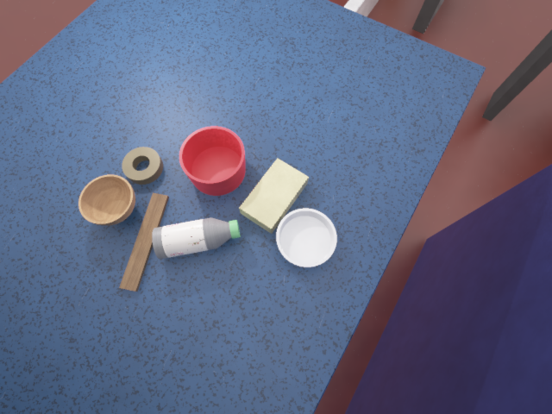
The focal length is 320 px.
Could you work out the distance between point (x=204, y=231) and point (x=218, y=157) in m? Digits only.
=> 0.166
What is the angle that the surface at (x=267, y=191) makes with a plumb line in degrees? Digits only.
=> 90
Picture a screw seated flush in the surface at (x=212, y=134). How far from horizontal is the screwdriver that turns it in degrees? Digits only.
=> 3
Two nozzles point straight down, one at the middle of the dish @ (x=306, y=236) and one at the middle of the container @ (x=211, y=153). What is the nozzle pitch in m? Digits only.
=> 0.211
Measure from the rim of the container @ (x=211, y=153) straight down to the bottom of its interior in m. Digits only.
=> 0.055
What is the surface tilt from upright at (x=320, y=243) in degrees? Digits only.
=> 90
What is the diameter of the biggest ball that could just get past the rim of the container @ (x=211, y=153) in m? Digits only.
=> 0.102
